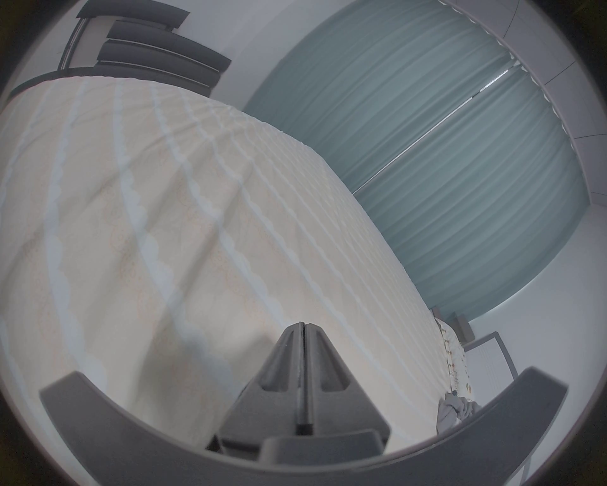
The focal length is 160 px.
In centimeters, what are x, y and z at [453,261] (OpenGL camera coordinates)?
(127.7, -16.0, -108.0)

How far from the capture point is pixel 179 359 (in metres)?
0.076

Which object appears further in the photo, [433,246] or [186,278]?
[433,246]

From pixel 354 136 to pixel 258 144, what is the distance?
1190mm

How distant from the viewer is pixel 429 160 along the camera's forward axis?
0.993 metres

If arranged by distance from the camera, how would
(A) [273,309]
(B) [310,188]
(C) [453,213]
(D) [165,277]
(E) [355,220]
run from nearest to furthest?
(D) [165,277], (A) [273,309], (B) [310,188], (E) [355,220], (C) [453,213]

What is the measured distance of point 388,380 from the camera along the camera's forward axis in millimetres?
209

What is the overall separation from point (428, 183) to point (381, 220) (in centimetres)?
48.7

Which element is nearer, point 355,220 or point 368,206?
point 355,220

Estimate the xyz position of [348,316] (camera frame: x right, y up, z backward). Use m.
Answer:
(0.070, -0.113, -0.236)

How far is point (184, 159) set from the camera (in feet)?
0.541

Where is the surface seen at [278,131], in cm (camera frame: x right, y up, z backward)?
(-10.7, 49.0, -63.4)

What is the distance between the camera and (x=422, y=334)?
0.524 meters

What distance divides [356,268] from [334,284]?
12.4cm

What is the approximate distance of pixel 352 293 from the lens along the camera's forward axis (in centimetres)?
28.4

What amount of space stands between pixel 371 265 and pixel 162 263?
1.569 feet

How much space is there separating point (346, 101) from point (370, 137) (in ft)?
1.350

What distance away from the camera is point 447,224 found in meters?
1.050

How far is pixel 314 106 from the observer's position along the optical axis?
126.6 cm

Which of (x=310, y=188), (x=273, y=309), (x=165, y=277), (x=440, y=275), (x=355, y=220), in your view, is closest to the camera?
(x=165, y=277)

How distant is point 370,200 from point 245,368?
1.412 meters

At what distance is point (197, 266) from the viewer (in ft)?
0.397
